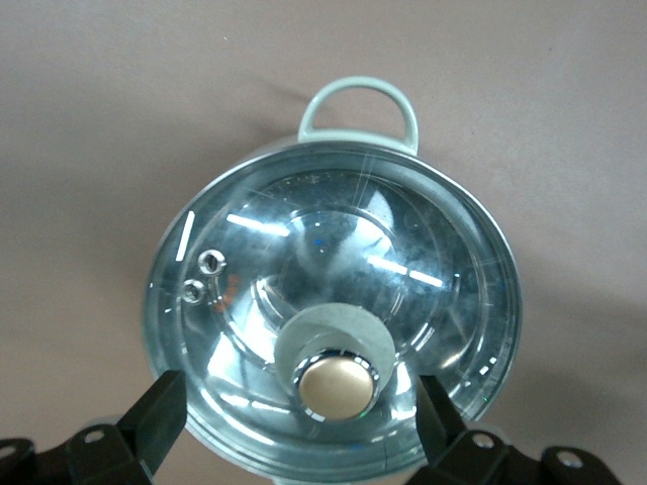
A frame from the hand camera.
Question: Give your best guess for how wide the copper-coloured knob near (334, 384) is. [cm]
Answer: 3.7 cm

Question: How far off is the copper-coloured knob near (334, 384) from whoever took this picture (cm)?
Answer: 19.2 cm

